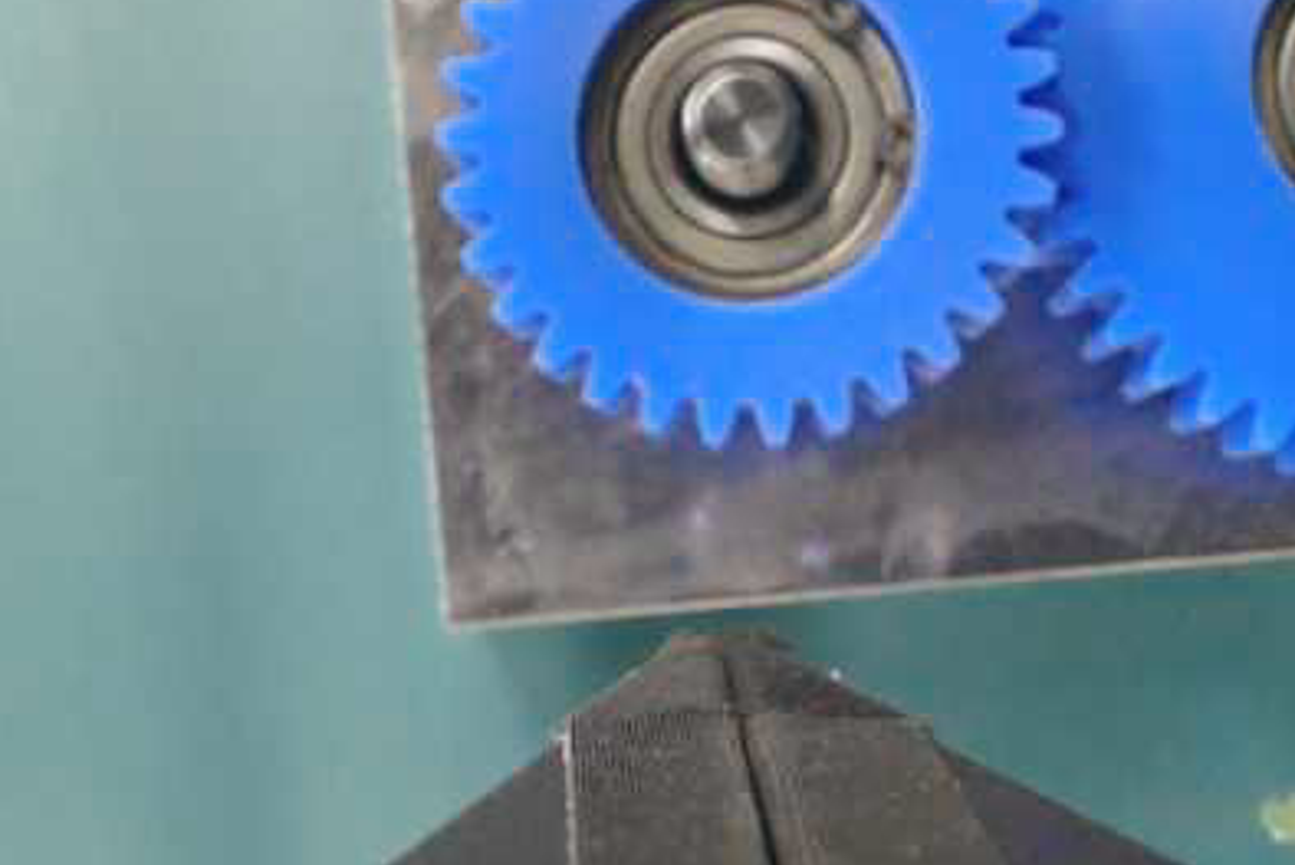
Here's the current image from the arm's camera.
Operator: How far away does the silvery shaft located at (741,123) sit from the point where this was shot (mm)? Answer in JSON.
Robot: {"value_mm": 207}
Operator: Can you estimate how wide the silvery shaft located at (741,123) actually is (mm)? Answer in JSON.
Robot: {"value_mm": 12}
